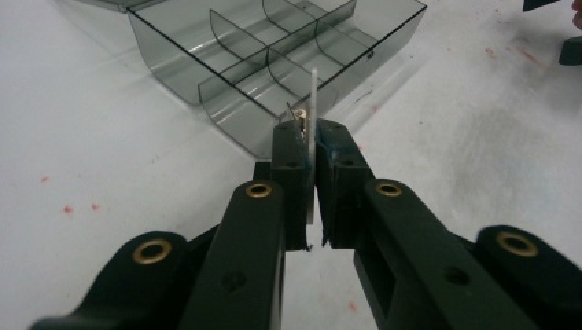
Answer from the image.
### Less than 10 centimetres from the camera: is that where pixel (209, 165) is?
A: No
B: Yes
A

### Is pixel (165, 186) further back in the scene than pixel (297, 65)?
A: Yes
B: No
B

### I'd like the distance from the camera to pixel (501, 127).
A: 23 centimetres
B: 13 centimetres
A

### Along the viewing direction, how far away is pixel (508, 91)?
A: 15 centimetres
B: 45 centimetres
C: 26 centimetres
C

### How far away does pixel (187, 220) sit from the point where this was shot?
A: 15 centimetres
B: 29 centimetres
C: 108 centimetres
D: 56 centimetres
A

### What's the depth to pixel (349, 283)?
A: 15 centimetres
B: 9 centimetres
A

